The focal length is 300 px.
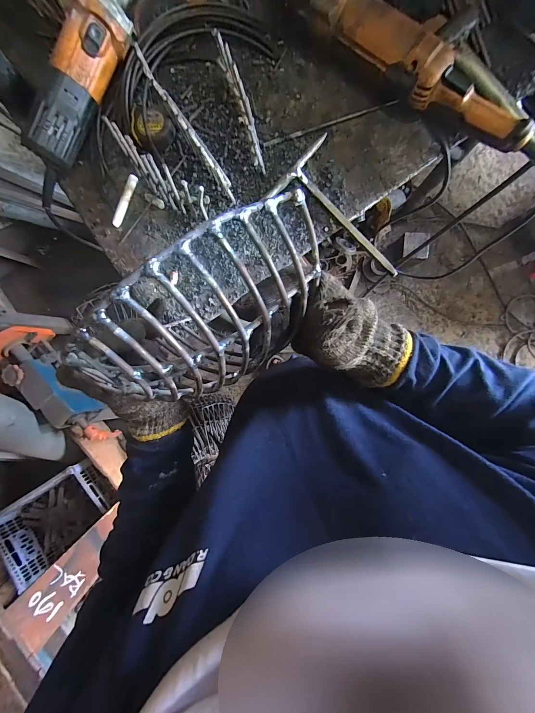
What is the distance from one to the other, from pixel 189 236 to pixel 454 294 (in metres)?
1.367

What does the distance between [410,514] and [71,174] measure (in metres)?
0.592

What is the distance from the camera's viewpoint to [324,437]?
0.267 meters

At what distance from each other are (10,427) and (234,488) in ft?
3.133

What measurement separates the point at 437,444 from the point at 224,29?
1.991 feet

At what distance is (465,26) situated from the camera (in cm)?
38.8

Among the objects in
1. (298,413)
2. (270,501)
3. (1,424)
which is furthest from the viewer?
(1,424)

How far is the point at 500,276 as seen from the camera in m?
1.224

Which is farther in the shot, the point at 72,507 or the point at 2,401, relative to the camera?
the point at 72,507

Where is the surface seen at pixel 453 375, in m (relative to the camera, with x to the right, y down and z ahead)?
(0.174, 0.017, 0.278)

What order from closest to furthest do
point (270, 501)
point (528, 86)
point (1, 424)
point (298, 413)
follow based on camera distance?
point (270, 501) < point (298, 413) < point (528, 86) < point (1, 424)

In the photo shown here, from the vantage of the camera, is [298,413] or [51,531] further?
[51,531]

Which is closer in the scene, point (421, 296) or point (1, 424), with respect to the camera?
point (1, 424)

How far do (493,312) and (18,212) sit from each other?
181.1 centimetres

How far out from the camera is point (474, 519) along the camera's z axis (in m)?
0.165

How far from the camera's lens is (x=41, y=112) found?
0.389 m

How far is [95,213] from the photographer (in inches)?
17.60

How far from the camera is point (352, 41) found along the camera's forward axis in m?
0.377

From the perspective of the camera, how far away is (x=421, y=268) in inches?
49.24

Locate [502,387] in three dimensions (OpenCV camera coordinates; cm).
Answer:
(21.5, 2.8, 27.3)

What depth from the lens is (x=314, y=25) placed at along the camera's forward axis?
15.31 inches

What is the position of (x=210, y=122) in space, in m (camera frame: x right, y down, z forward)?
(-0.085, -0.345, 0.440)

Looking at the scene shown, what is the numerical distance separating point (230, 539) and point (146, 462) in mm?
170
